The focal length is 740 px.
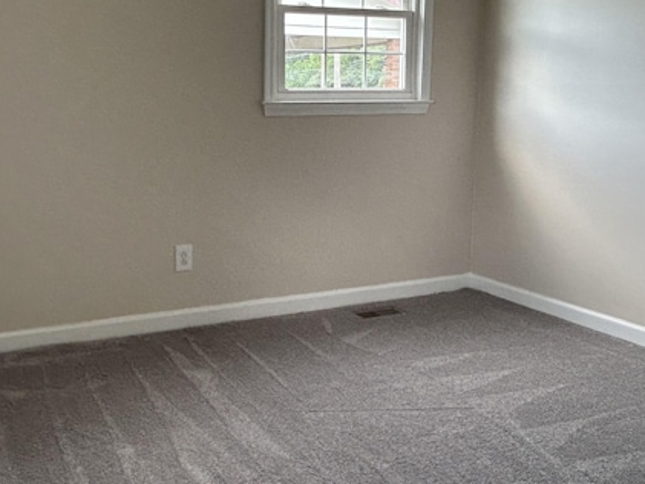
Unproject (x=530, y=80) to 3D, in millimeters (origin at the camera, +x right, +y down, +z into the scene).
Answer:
(1070, -837, 3903)

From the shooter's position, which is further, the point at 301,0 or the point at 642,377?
the point at 301,0

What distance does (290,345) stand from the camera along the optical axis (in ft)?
10.9

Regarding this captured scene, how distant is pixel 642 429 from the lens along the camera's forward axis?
259cm

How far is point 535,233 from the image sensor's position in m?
3.97

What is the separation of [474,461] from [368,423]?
0.39 meters

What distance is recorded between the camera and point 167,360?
10.1 ft

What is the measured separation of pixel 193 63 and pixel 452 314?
1.80m

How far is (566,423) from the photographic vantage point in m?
2.62

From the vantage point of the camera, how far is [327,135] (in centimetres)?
376

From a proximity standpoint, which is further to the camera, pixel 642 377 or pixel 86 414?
pixel 642 377

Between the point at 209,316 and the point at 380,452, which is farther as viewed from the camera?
the point at 209,316

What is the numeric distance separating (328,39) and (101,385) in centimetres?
204

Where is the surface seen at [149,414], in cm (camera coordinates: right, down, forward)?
(-60, 60, 255)

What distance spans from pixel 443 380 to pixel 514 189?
1.48 meters

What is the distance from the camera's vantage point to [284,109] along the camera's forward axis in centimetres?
359

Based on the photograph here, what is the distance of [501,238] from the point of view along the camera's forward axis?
418cm

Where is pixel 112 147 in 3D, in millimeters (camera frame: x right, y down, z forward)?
(-927, -416, 3201)

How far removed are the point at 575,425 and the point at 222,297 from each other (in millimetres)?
1697

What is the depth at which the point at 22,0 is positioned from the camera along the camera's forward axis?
2911 millimetres

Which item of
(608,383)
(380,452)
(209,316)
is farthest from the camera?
(209,316)

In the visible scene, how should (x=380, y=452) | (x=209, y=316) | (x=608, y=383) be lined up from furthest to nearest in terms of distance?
(x=209, y=316)
(x=608, y=383)
(x=380, y=452)

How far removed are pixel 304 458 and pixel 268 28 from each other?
81.1 inches
